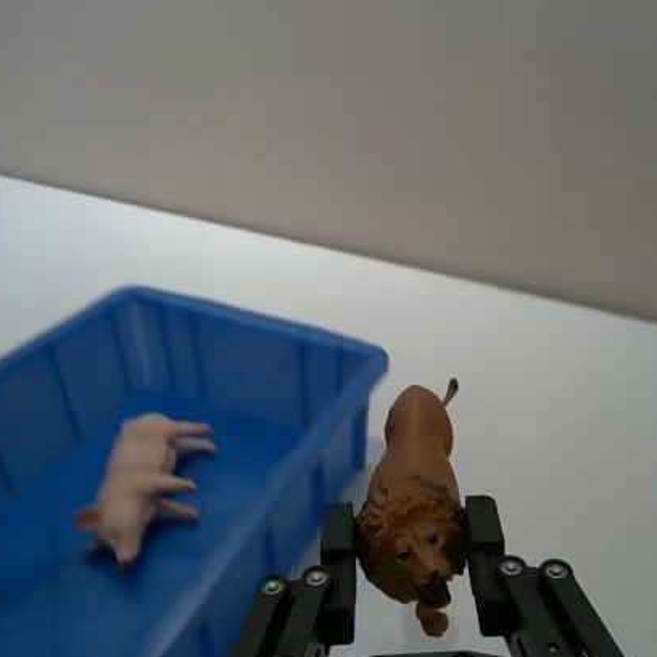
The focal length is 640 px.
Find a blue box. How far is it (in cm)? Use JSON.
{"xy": [16, 640], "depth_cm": 26.4}
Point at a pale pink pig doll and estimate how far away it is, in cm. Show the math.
Position in the image: (139, 483)
Opposite edges: (108, 465), (196, 512)
Size in pixels = √((196 − 108)² + (512 − 465)²) = 100 px
Physical size ≈ 4.9 cm
Depth = focal length × physical size ÷ size in pixels = 640 × 4.9 ÷ 100 = 31.4 cm
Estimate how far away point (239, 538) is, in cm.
23.5
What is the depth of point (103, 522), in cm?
29.0
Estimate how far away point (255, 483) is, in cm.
34.8
